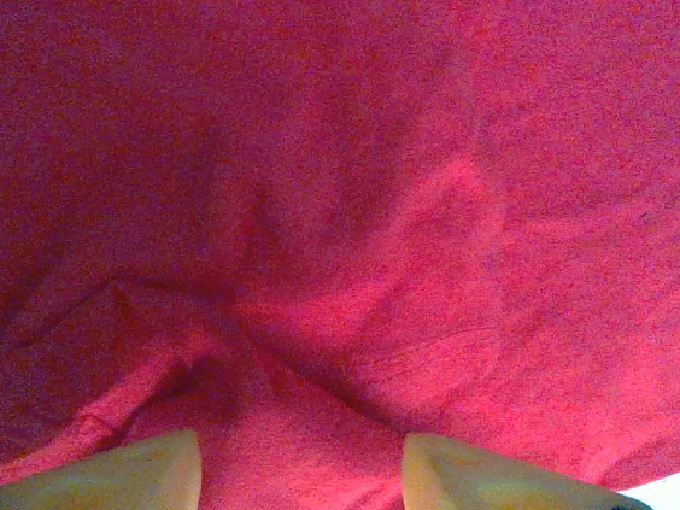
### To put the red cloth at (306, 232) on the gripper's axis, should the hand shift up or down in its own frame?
Up.

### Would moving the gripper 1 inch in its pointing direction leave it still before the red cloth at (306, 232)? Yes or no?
Yes.

